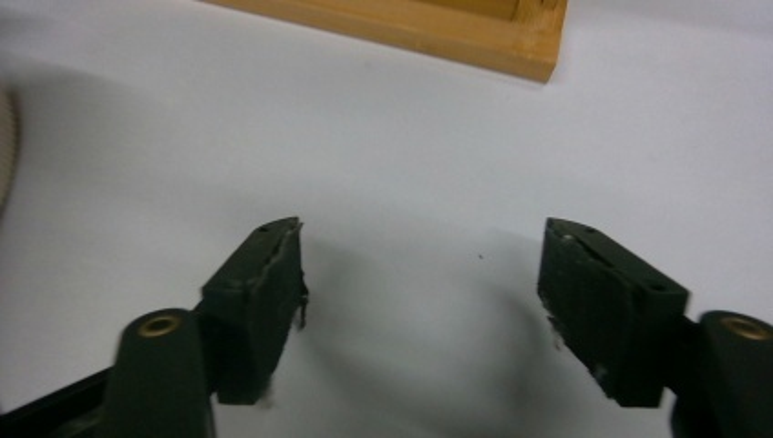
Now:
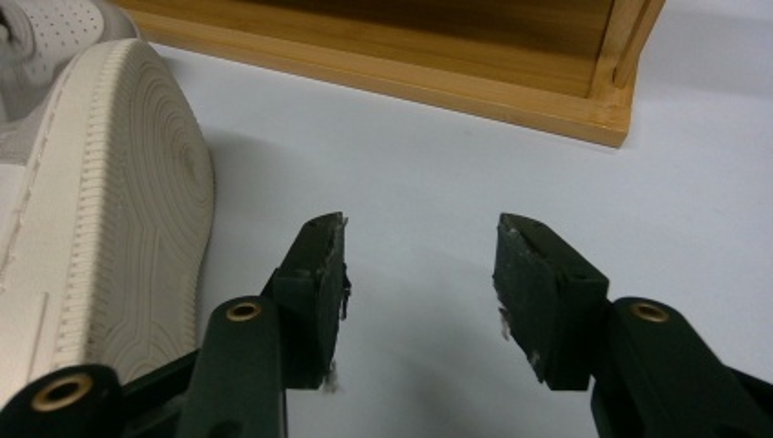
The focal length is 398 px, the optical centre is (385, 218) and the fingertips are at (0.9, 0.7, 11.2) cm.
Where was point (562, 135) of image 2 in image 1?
[479, 68]
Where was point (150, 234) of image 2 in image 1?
out of view
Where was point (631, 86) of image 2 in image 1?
[563, 7]
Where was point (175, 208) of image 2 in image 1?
out of view
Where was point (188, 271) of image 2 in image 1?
out of view
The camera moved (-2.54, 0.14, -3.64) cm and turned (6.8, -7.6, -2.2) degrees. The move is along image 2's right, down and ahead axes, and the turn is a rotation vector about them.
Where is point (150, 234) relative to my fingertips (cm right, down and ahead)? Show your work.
In image 1: out of view, so can't triangulate
Estimated depth ≈ 12.5 cm
Right of the camera = (x - centre x) × depth / focal length = (150 - 385) × 12.5 / 398 = -7.4 cm
Down from the camera = (y - centre y) × depth / focal length = (234 - 218) × 12.5 / 398 = 0.5 cm
From the fingertips = (right, down, depth) - fingertips = (-7.4, 0.5, 12.5) - (0.9, 0.7, 11.2) = (-8.3, -0.2, 1.3) cm
Between the fingers? no
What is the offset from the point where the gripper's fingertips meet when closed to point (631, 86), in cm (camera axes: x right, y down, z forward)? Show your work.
In image 1: (563, 7)
Lens distortion: small
Corrected for the turn = (563, 7) rotated by (-6.8, 7.6, 2.2) degrees = (626, 60)
Parallax in y = 60 - 86 = -26 px
Pixels from centre = 60 - 218 = -158 px
Depth = (focal length × move down - pixels from centre × move ahead) / parallax = (398 × 0.14 - (-158) × (-3.64)) / (-26) = (55.72 - 575.12) / (-26) = -519.4 / (-26) = 20.0 cm
Right of the camera ≈ 12.5 cm
Down from the camera ≈ -6.7 cm
From the fingertips = (right, down, depth) - fingertips = (12.5, -6.7, 20.0) - (0.9, 0.7, 11.2) = (11.6, -7.4, 8.8) cm
Between the fingers? no
